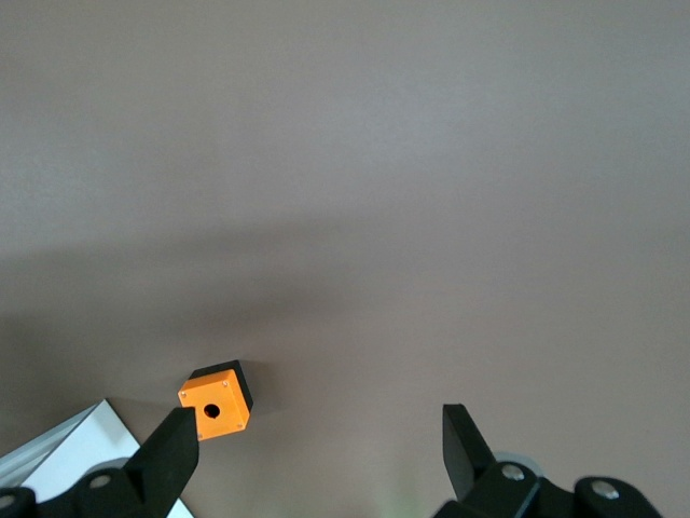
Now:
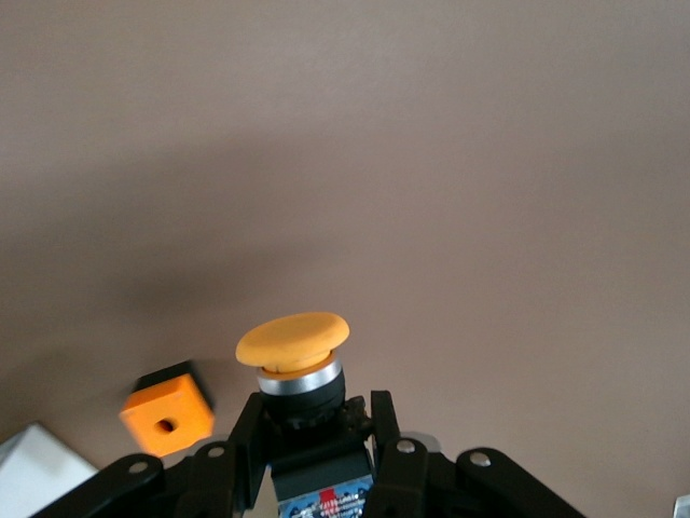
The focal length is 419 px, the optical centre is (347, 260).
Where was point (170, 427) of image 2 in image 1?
[215, 413]
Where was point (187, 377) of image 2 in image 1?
[232, 372]
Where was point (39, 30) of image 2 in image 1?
[171, 93]
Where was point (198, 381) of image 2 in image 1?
[242, 380]
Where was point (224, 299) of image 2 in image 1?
[273, 309]
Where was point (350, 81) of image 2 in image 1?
[393, 139]
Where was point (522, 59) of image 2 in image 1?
[536, 130]
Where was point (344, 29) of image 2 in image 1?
[391, 100]
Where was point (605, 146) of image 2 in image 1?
[613, 206]
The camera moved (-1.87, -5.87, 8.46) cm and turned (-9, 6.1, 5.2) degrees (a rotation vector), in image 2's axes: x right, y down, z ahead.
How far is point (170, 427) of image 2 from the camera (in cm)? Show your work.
Match in image 1: (215, 413)
Lens distortion: small
Without the rotation = (215, 413) rotated by (9, -6.1, -5.2) degrees = (183, 359)
Parallax in y = 359 − 427 = -68 px
Pixels from centre = 359 − 260 = 99 px
Depth = (focal length × move down − pixels from centre × move ahead) / parallax = (419 × (-5.87) − 99 × 8.46) / (-68) = (-2459.53 − 837.54) / (-68) = -3297.07 / (-68) = 48.5 cm
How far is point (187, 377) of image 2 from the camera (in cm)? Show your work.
Match in image 1: (232, 372)
Lens distortion: small
Without the rotation = (232, 372) rotated by (9, -6.1, -5.2) degrees = (195, 318)
Parallax in y = 318 − 377 = -59 px
Pixels from centre = 318 − 260 = 58 px
Depth = (focal length × move down − pixels from centre × move ahead) / parallax = (419 × (-5.87) − 58 × 8.46) / (-59) = (-2459.53 − 490.68) / (-59) = -2950.21 / (-59) = 50.0 cm
